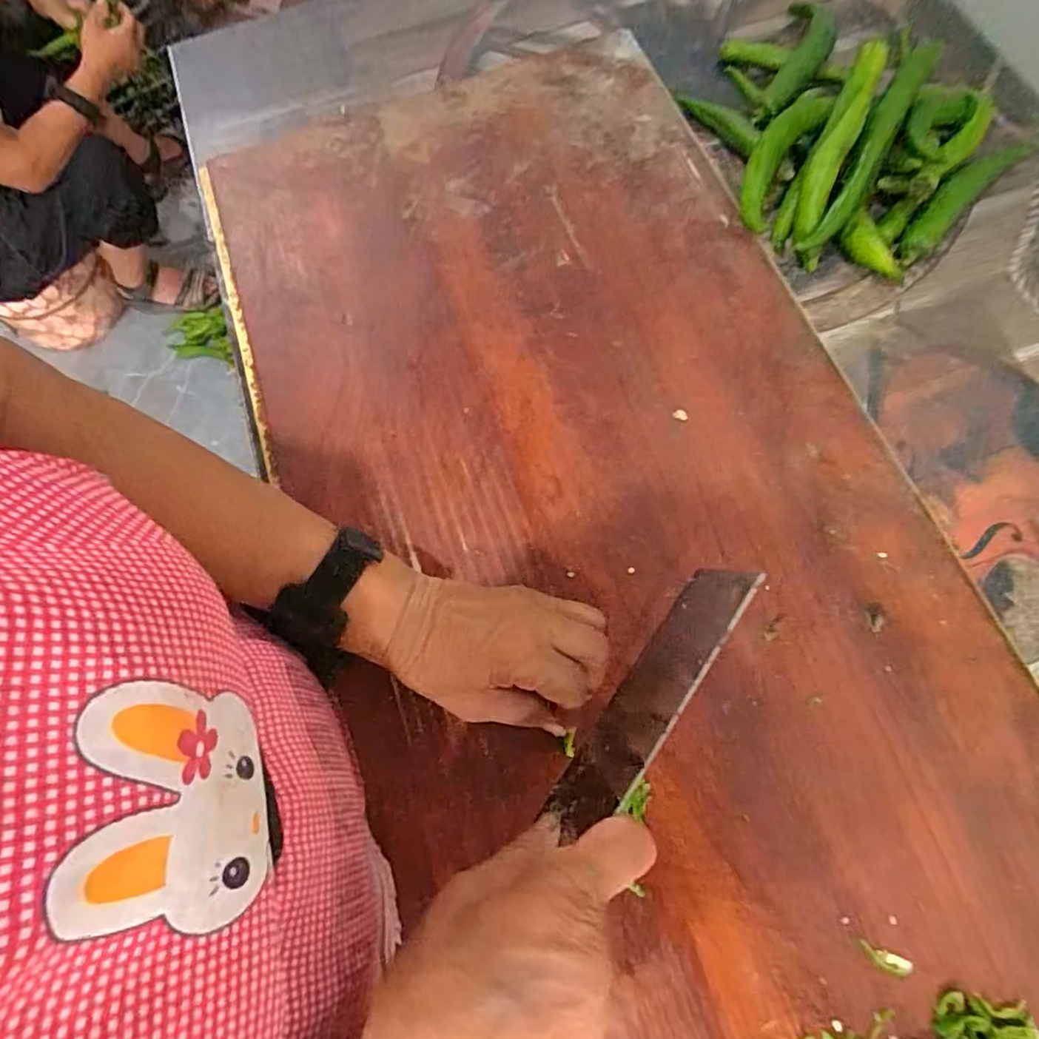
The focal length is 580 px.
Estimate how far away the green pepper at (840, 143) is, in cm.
43.9
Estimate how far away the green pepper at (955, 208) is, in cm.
45.3
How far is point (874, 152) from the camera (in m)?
0.419
